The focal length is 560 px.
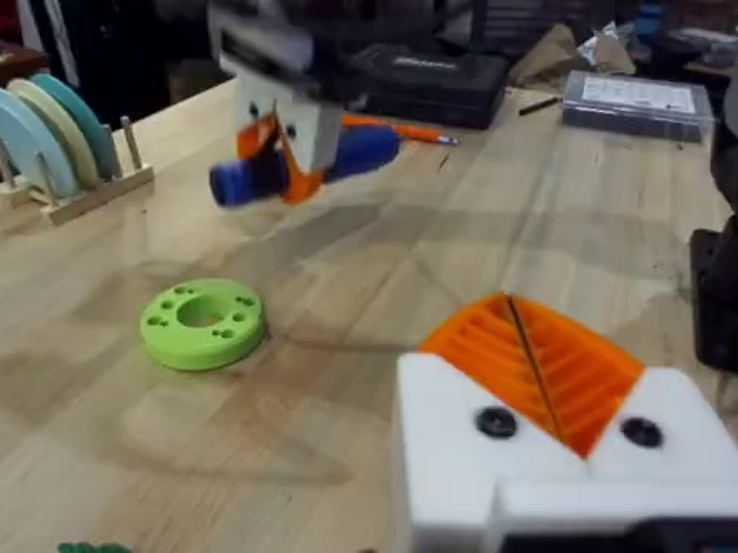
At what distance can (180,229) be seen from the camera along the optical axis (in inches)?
21.59

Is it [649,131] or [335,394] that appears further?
[649,131]

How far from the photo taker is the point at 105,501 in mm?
313

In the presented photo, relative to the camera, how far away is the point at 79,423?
0.356 m

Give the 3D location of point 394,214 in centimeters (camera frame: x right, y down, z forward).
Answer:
(2.7, -6.5, 58.4)

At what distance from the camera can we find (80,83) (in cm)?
258.2

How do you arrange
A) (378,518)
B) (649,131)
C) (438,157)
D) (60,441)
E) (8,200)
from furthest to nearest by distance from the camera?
(649,131), (438,157), (8,200), (60,441), (378,518)

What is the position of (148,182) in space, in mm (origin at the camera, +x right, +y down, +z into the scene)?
(-246, -106, 629)

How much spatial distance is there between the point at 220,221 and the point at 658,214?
1.511ft

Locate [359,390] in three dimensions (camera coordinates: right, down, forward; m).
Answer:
(-0.007, 0.079, 0.383)

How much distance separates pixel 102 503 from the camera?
1.023 ft

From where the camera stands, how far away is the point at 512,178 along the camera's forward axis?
65.9 cm

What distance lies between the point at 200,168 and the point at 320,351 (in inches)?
13.70

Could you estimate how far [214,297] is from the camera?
1.416 feet

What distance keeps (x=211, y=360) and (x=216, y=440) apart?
2.40 inches

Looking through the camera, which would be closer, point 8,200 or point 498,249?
point 498,249

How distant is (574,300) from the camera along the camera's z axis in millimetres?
471

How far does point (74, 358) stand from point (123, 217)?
0.672 feet

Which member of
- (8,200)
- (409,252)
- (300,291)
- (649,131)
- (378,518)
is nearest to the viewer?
(378,518)

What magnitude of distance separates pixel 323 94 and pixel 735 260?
1.080 feet

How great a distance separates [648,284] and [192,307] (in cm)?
38.7

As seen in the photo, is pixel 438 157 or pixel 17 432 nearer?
pixel 17 432

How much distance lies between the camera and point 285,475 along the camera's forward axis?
1.075ft
